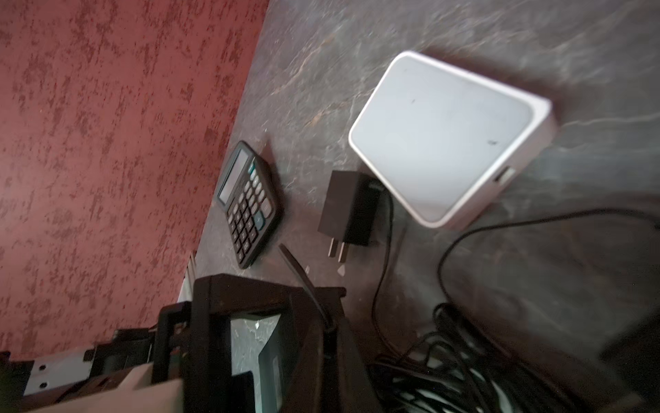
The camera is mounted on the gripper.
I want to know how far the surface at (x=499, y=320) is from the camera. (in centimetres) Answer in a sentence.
From the viewpoint of this photo, the surface at (x=499, y=320) is 10.7 centimetres away.
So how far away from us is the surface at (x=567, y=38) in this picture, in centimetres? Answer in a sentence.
The surface at (x=567, y=38) appears at a camera distance of 11.0 centimetres.
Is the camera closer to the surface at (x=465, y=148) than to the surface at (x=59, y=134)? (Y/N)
Y
